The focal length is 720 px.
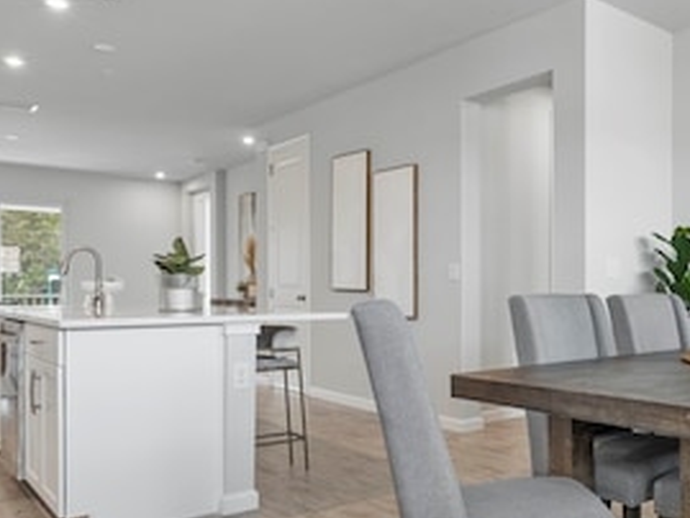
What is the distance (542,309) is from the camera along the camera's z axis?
7.77 feet

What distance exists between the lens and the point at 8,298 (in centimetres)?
1113

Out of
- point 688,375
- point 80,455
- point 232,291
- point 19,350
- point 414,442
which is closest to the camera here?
point 414,442

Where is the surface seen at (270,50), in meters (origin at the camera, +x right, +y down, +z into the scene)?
(-0.45, -1.45, 5.40)

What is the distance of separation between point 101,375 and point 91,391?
66 millimetres

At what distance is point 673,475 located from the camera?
1822mm

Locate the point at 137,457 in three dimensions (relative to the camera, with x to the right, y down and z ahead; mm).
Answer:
(-777, 799, 3162)

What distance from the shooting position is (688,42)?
4.23 meters

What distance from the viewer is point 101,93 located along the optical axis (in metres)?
6.92

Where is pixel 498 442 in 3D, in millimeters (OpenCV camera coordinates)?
(968, 1149, 4397)

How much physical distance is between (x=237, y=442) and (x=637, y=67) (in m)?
3.08

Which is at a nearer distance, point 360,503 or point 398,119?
point 360,503

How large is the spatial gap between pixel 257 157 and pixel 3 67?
352 centimetres

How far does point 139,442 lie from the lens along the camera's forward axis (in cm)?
317

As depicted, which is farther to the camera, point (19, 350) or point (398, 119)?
point (398, 119)

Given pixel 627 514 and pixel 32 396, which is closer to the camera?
pixel 627 514

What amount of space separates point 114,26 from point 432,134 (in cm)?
209

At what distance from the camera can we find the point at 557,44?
4141 millimetres

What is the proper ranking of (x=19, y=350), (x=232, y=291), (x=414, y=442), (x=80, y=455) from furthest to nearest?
(x=232, y=291) > (x=19, y=350) > (x=80, y=455) > (x=414, y=442)

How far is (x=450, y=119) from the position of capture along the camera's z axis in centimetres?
504

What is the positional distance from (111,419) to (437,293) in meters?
2.55

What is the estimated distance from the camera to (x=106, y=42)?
5.48 m

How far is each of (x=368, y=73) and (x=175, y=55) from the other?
1343 mm
